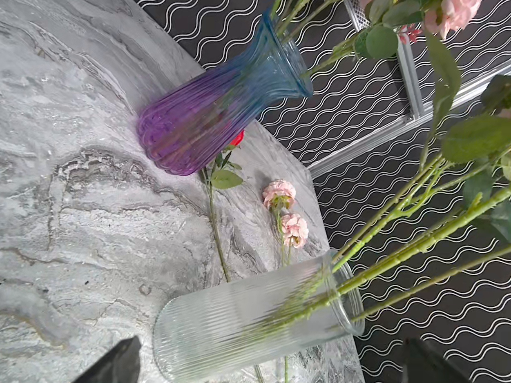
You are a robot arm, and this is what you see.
So is the purple vase left of the fingers, or right of them?
From the hand's current position, the purple vase is to the left.

Along the tool's pointing axis, how far past the tip is the purple vase in centimeters?
Measured along the approach axis, the fingertips are short of the purple vase by 27.9 cm.

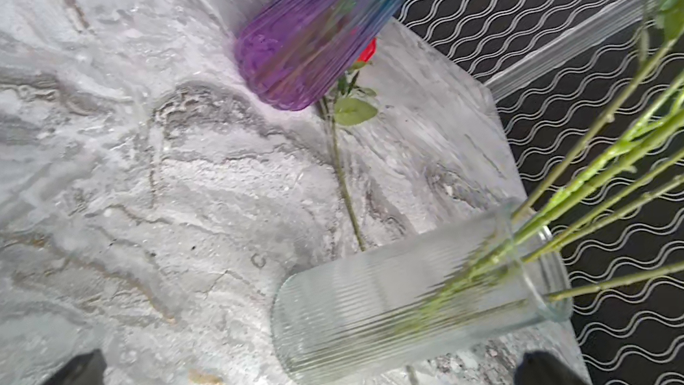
Along the tool's pointing axis, how far past the tip is the purple vase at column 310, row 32 in centimeters?
Measured along the approach axis, the fingertips are short of the purple vase by 32.8 cm.

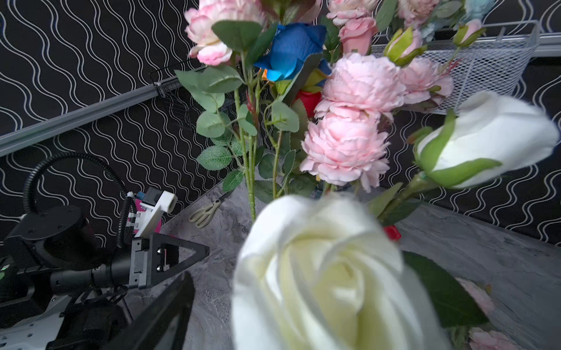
Along the tool's pointing axis, how far past the tip is the tall flower at column 211, row 51 in centimeters?
Measured along the approach axis, the fingertips are short of the tall flower at column 211, row 51 by 12.6 cm.

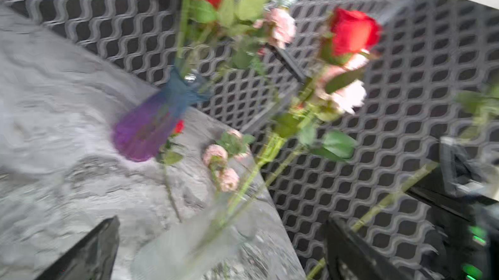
Along the tool's pointing axis, how far past the tip is the purple-blue vase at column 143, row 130 in centimeters?
Measured along the approach axis, the fingertips are short of the purple-blue vase by 31.2 cm.

